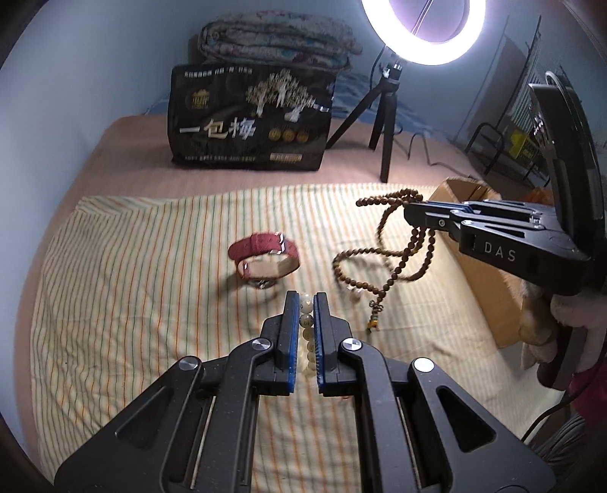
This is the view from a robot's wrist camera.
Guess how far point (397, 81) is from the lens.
28.3 centimeters.

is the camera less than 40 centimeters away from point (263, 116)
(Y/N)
Y.

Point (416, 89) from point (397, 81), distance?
160.7 centimeters.

